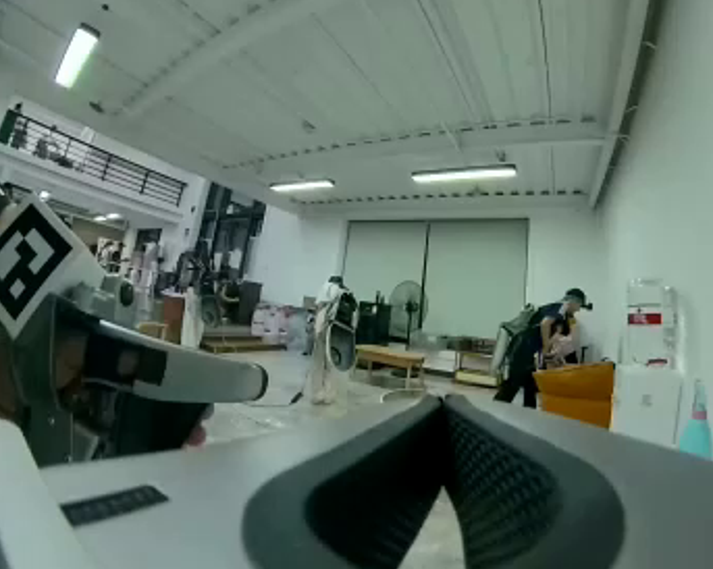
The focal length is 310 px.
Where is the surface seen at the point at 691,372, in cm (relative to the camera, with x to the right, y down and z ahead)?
(137.4, 44.6, 83.7)

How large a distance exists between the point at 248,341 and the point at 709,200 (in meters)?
5.673

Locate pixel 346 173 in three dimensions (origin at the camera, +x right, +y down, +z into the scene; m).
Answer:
(-0.196, -1.600, 4.444)

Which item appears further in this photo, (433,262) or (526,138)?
(433,262)

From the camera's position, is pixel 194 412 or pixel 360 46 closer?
pixel 194 412

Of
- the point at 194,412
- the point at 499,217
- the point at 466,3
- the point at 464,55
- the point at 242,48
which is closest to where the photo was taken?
the point at 194,412

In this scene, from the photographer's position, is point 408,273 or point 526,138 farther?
point 408,273

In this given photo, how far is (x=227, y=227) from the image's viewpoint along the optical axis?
6.733m

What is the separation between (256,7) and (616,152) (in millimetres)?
3463

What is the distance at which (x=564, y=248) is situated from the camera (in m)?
3.710

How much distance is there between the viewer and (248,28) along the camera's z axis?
1.734m

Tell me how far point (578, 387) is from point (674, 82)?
1.864 metres

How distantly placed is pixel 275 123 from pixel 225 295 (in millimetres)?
3724

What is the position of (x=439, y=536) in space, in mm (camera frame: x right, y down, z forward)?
(321, 1244, 1299)

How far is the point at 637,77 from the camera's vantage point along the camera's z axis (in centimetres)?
130.7

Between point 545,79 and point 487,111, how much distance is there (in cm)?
64.3

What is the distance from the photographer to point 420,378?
3973 millimetres

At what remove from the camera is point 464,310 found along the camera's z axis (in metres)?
4.602

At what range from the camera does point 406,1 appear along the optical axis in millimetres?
1433

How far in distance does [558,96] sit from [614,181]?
1383 millimetres

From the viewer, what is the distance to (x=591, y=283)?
342.4 centimetres

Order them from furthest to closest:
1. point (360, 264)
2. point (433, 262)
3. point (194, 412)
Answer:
point (360, 264)
point (433, 262)
point (194, 412)

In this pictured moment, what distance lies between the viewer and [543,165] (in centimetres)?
305.8
